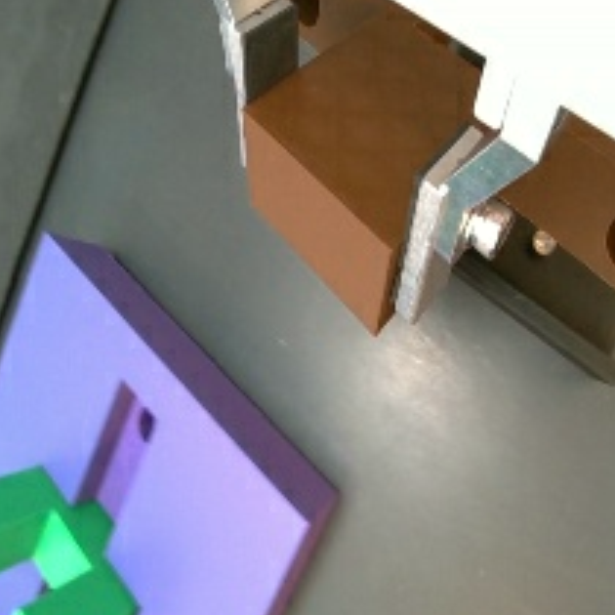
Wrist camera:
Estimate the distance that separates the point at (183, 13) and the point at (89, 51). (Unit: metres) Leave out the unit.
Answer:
0.087
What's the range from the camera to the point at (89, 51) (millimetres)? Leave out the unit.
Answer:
367
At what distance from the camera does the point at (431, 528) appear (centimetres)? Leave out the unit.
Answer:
25.8
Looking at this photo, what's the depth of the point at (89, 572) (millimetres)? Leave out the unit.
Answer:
264
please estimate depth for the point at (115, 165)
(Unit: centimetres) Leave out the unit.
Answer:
36.1
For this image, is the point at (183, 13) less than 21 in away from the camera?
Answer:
yes
